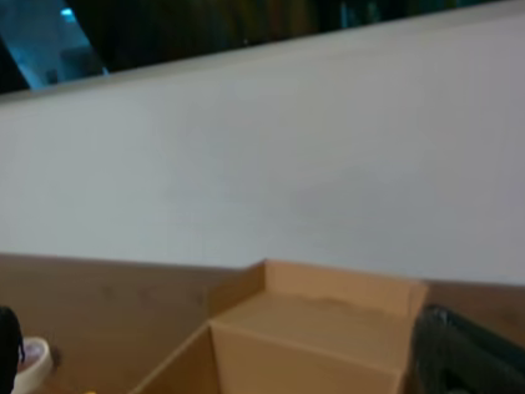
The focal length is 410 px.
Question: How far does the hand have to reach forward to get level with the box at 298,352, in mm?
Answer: 200 mm

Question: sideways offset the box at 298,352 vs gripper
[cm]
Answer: 8 cm to the right

